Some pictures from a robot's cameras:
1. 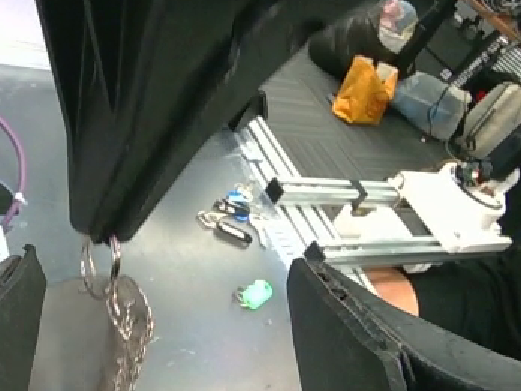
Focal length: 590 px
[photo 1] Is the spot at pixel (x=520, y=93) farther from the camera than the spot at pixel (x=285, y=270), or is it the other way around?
the spot at pixel (x=520, y=93)

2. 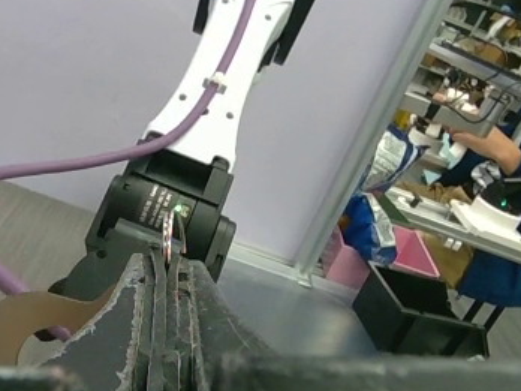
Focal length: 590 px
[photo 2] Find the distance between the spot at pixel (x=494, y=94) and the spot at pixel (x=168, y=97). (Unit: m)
about 0.538 m

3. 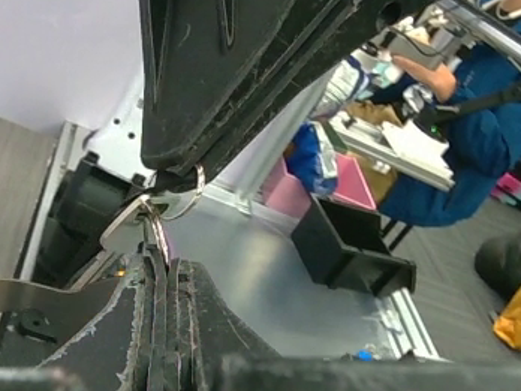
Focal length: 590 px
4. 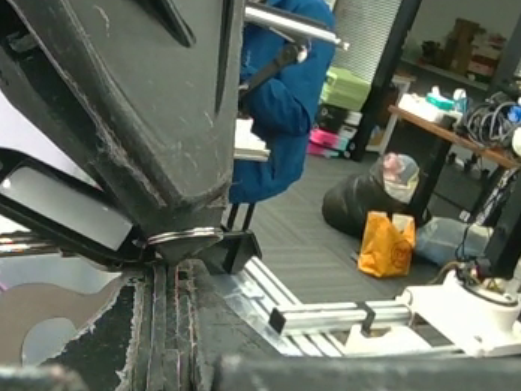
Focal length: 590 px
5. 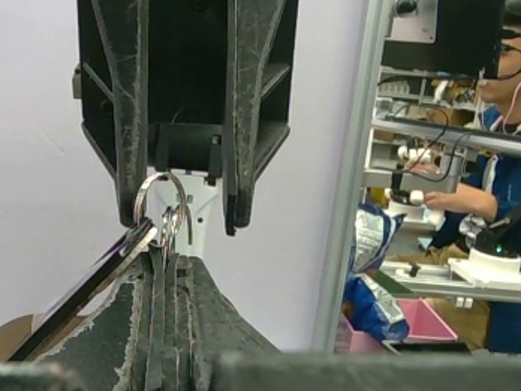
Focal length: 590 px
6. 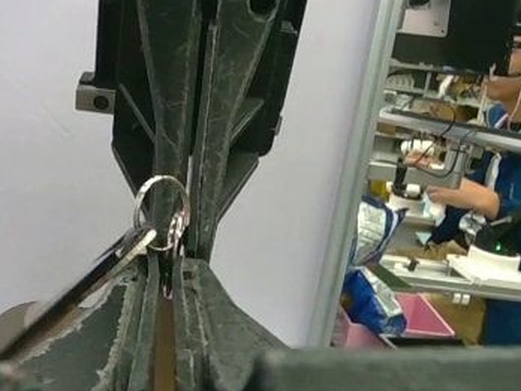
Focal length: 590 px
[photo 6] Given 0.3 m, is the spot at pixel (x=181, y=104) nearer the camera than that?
yes

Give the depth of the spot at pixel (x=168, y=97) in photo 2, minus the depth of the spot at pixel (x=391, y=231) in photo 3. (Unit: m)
-1.166 m

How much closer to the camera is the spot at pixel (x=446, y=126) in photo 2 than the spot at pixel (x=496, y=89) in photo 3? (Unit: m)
0.377 m

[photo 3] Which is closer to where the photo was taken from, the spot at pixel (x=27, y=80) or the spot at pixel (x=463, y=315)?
the spot at pixel (x=27, y=80)

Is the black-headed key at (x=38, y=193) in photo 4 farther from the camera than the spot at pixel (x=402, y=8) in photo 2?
no

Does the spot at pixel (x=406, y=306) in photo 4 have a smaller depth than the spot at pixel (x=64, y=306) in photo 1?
no

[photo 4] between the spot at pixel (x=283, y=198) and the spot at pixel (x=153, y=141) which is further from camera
the spot at pixel (x=283, y=198)

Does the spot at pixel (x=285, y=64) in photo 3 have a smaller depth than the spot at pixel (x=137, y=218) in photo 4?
no

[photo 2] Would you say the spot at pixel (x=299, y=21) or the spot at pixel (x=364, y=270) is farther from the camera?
the spot at pixel (x=364, y=270)

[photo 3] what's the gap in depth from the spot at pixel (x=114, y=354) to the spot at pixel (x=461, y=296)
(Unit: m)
about 3.013 m

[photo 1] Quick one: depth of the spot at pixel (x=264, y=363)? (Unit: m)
about 0.604 m

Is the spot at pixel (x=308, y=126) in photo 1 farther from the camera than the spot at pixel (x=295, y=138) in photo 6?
yes

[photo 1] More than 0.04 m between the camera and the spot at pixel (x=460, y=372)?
yes

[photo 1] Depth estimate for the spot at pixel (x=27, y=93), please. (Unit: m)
about 0.722 m

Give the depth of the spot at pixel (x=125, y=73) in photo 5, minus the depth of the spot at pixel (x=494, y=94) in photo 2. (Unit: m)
-0.852 m

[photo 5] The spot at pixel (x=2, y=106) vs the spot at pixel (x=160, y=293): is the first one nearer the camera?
no

